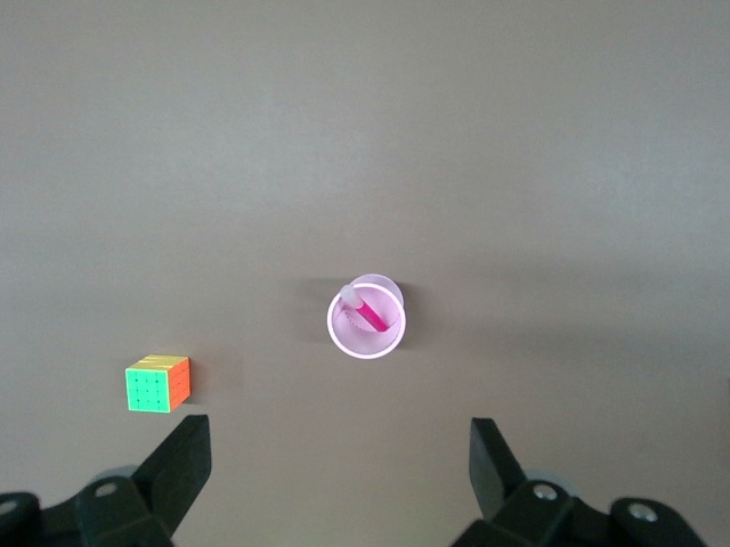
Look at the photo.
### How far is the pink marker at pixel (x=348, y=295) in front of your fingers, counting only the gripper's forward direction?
Roughly 0.351 m.

